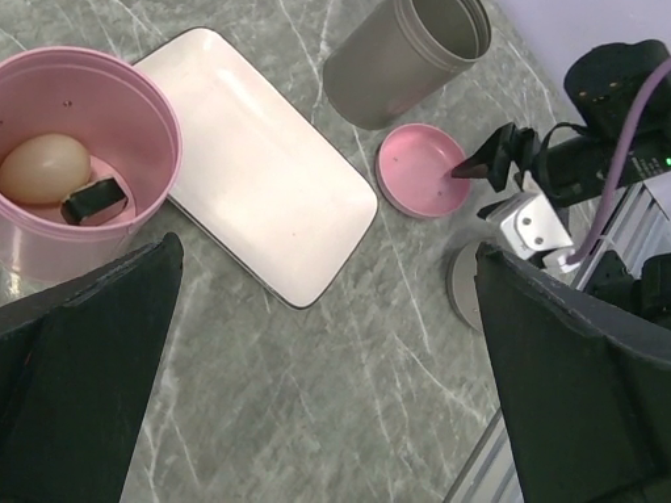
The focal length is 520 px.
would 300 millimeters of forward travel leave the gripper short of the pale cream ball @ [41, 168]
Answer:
No.
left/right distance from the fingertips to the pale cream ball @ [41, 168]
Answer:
Left 207 millimeters.
